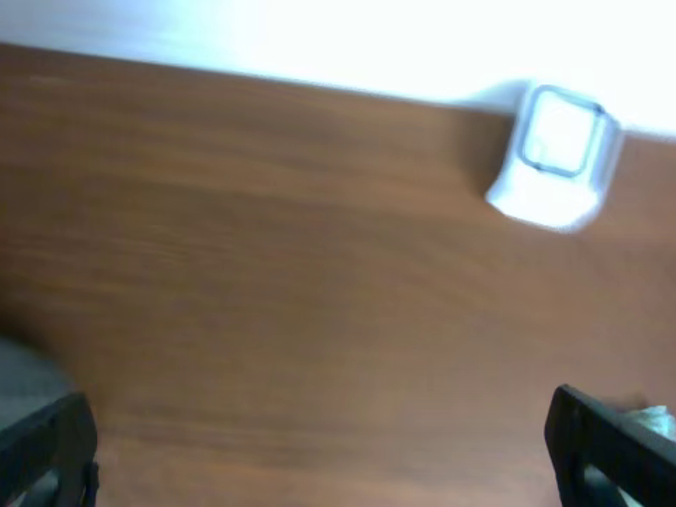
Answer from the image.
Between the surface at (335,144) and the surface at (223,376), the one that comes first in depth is the surface at (223,376).
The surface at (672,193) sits 55.9 centimeters from the camera.
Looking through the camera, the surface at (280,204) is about 50.7 centimeters away.
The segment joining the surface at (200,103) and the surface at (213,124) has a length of 3.2 centimeters.
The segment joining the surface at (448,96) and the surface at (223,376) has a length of 40.9 centimeters.
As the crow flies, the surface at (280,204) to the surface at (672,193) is 47.0 centimeters.
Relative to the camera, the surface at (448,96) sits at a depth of 55.2 centimeters.
